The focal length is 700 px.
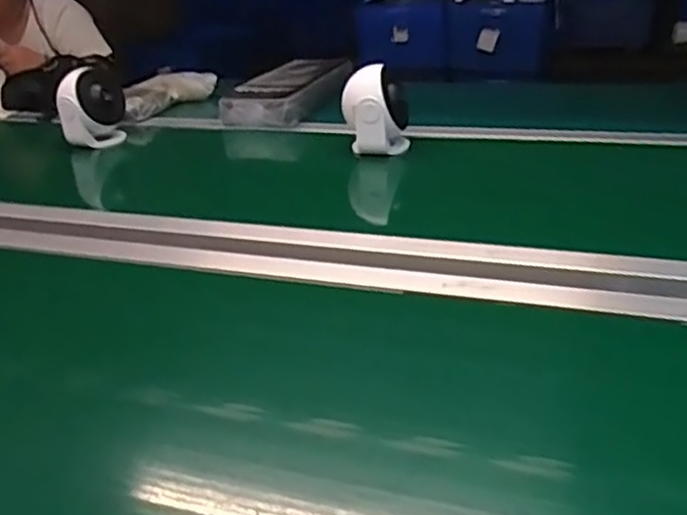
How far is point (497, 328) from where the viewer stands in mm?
1165

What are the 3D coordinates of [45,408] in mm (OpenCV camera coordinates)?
(-397, 202, 929)

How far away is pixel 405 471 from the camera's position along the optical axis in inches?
18.90

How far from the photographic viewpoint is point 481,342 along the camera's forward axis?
114.3 centimetres

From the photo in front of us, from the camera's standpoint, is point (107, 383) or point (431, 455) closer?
point (431, 455)

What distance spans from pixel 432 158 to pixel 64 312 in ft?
2.012

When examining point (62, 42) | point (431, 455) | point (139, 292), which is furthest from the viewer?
point (62, 42)

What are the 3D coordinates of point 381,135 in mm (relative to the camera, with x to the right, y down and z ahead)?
(58, -185, 1055)

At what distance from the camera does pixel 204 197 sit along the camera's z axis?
1518 mm

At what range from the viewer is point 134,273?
3.017 feet

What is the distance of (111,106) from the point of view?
3.896 feet

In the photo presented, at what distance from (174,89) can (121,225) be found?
1.783 ft

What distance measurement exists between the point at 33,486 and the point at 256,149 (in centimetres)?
64.8

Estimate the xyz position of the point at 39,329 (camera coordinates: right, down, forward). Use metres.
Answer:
(-0.388, 0.092, 0.891)

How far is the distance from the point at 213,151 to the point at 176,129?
12.0cm

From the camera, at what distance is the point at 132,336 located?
94.8cm

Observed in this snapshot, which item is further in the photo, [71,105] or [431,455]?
[71,105]

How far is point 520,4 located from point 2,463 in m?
2.454

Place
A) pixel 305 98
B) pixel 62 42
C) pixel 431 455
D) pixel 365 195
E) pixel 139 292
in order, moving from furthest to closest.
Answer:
pixel 62 42 → pixel 305 98 → pixel 365 195 → pixel 139 292 → pixel 431 455

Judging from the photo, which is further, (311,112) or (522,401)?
(311,112)

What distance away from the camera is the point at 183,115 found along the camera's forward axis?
4.610 feet

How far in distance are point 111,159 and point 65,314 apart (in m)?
0.432

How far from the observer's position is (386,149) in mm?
1073
